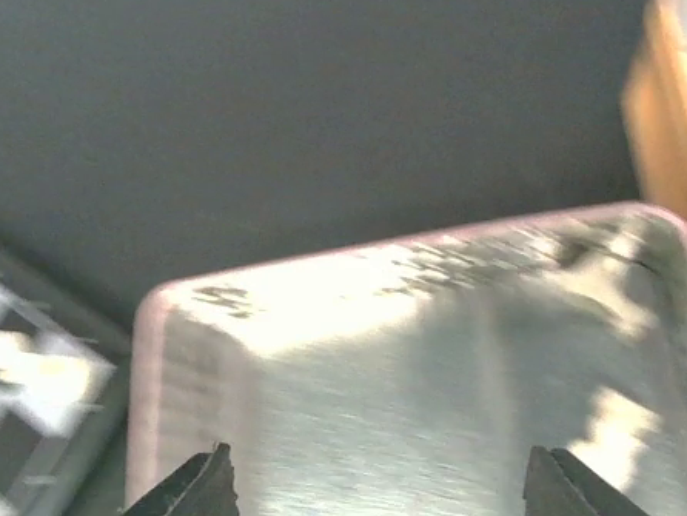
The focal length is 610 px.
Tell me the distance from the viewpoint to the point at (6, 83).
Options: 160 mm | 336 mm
336 mm
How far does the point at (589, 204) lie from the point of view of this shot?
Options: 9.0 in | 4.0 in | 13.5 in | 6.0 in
9.0 in
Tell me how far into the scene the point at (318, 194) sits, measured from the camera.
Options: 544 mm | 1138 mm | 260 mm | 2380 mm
260 mm
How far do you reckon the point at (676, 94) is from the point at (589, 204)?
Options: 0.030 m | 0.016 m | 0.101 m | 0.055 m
0.055 m
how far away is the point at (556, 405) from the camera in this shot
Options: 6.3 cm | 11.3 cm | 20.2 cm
20.2 cm
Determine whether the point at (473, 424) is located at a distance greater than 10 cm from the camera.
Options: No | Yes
Yes
